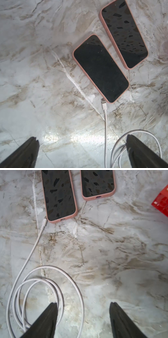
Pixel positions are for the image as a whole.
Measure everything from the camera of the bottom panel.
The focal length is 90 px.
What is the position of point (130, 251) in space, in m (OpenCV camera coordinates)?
(0.090, -0.004, 0.183)

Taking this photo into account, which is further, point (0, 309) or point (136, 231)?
point (0, 309)

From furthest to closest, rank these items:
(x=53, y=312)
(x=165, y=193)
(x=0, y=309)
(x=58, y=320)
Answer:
(x=0, y=309), (x=58, y=320), (x=165, y=193), (x=53, y=312)

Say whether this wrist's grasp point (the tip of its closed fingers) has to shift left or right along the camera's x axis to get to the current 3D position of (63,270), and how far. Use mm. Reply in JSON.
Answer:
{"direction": "left", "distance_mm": 46}

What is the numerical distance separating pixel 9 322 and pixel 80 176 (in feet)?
1.145

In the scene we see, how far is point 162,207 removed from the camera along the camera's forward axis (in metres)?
0.173

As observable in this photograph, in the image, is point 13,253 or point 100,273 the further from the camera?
point 13,253

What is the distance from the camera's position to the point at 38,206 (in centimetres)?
23.9

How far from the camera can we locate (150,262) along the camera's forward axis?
0.175 m

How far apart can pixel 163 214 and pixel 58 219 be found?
8.42 inches

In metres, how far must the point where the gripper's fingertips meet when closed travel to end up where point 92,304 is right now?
0.099

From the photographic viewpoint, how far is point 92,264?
0.194 metres

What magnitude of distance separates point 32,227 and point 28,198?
8.1cm

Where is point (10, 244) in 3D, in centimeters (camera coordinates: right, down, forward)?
(-18.7, -2.2, 24.0)

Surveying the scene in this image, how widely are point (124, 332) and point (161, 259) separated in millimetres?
161

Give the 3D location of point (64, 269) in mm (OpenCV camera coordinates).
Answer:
(-43, 31, 204)

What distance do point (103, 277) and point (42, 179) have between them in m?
0.267

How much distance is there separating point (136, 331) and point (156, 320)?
0.486ft

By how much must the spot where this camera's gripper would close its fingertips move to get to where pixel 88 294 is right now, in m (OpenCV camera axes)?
(0.009, 0.025, 0.092)

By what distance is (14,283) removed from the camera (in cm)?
22.1

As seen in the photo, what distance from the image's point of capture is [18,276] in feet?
0.729

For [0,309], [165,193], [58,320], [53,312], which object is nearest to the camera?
[53,312]

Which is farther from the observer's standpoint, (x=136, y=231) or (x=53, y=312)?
(x=136, y=231)

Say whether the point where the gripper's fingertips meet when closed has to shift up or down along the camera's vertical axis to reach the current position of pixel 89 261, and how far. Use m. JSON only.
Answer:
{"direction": "up", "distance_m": 0.035}

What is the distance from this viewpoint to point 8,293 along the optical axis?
0.223 meters

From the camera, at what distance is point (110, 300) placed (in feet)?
0.586

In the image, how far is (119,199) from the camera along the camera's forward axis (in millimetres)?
201
